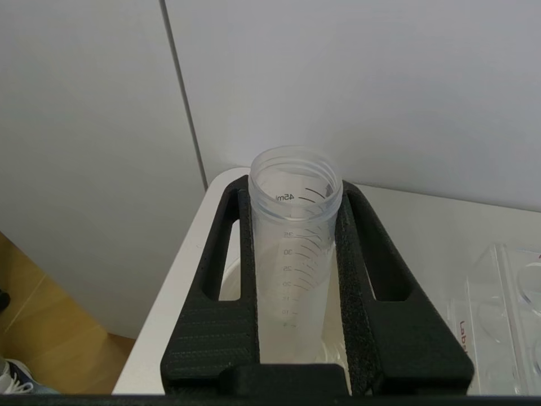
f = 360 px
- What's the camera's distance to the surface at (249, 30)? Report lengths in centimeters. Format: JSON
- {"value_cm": 24.3}
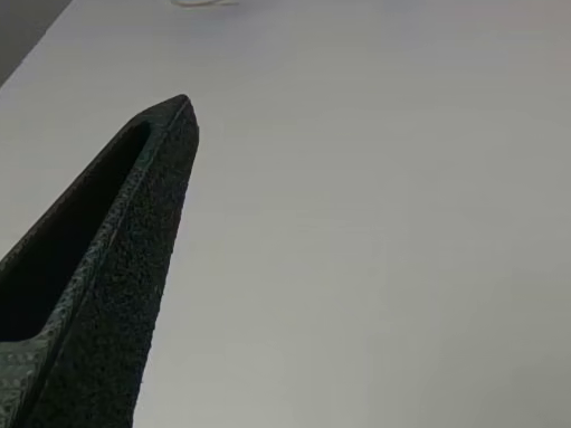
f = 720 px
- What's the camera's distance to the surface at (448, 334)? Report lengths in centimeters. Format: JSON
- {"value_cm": 29.9}
